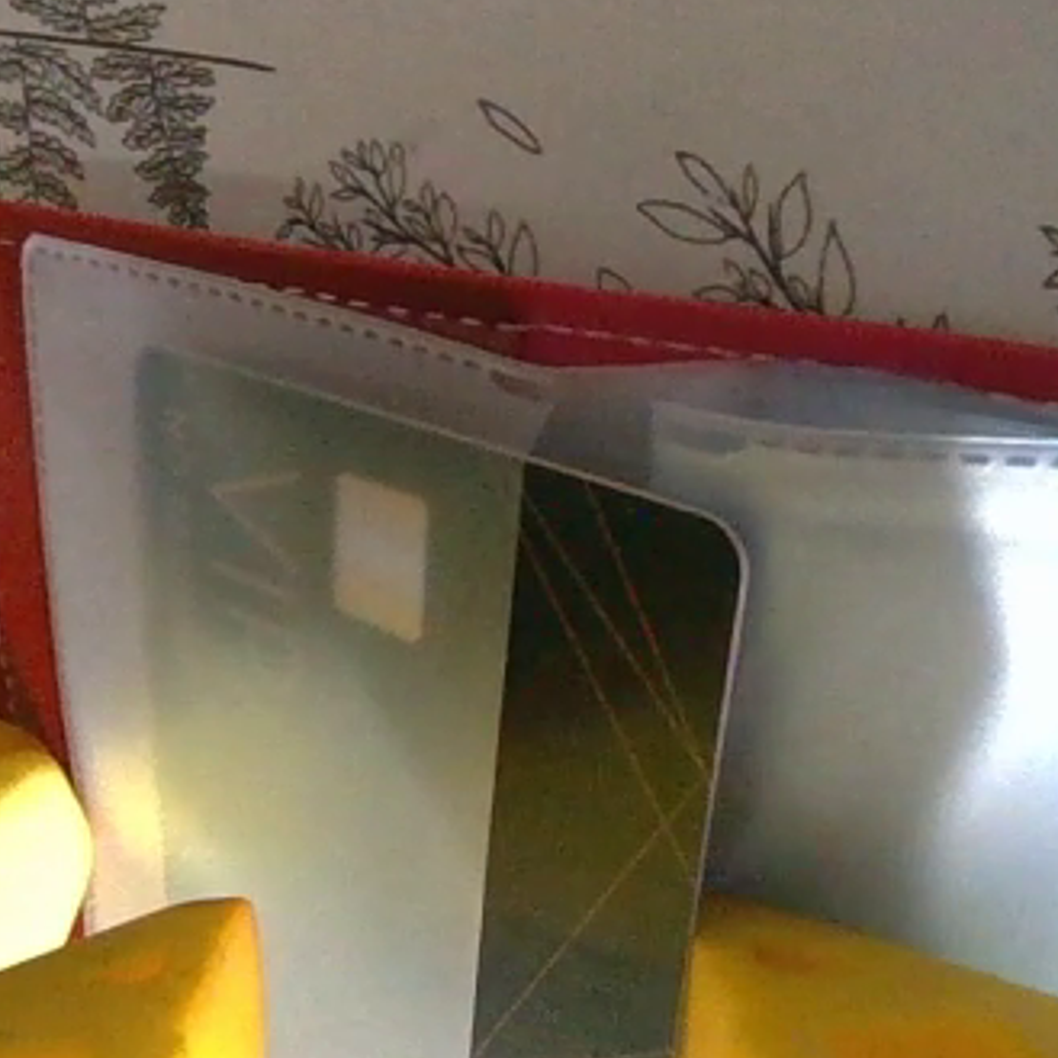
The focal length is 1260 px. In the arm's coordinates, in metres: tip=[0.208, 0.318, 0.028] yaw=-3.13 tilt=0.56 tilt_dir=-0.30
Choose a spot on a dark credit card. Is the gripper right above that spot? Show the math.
Dark credit card: pixel (606, 773)
Going straight down, the gripper lands at: (467, 947)
Error right in the picture ≈ 0.011 m
Error up in the picture ≈ 0.018 m
Picture right, in the arm's axes = (cos(yaw), sin(yaw)) = (cos(-3.13), sin(-3.13)) = (-1.000, -0.012)
Picture up, in the arm's axes = (-sin(yaw), cos(yaw)) = (0.012, -1.000)
Move = error right · picture right + error up · picture up = 0.011 · (-1.000, -0.012) + 0.018 · (0.012, -1.000) = (-0.011, -0.018) m
Goal = tip + move = (0.208, 0.318) + (-0.011, -0.018) = (0.197, 0.300) m
Length of the move = √((-0.011)² + (-0.018)²) = 0.021 m
Lined up (within 0.02 m)? 0.021 ≥ 0.02, so no
